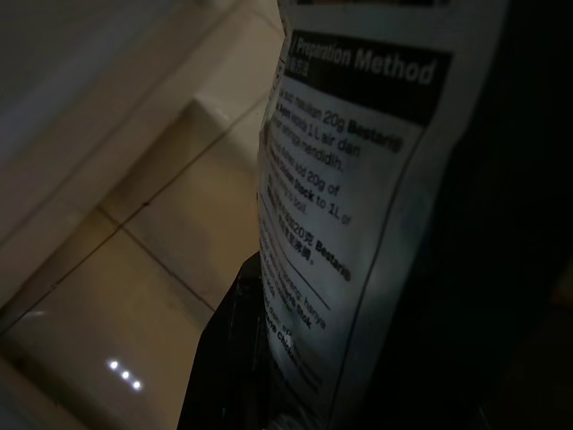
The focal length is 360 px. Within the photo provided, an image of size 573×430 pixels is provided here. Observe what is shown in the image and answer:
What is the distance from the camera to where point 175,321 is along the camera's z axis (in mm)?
625

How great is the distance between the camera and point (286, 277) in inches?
2.39

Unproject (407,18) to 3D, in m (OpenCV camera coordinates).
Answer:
(0.016, -0.026, 0.046)

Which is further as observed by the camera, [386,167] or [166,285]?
[166,285]

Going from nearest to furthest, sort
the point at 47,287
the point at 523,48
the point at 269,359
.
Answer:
the point at 523,48 → the point at 269,359 → the point at 47,287

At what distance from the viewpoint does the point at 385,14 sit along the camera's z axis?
4.9 cm

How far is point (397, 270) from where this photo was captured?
0.05 metres

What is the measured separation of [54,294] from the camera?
578mm

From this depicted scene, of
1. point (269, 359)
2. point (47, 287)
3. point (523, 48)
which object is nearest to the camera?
point (523, 48)

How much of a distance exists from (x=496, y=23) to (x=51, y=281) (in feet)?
2.27

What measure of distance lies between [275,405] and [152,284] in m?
0.62

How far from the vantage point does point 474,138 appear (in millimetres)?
42

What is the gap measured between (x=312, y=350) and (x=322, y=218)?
2.1 centimetres

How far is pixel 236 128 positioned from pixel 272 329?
0.74 m

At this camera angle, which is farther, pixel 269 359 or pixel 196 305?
pixel 196 305

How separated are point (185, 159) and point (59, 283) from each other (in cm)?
31.3

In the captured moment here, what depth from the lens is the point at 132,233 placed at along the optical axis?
25.45 inches

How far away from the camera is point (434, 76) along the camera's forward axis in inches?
1.77

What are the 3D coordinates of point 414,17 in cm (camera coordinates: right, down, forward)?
(1.6, -2.6, 4.6)

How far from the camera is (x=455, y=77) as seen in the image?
43mm

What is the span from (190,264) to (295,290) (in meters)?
0.63

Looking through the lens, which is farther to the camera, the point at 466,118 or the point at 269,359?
the point at 269,359

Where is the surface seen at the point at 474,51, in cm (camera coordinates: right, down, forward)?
(2.2, -1.9, 4.1)
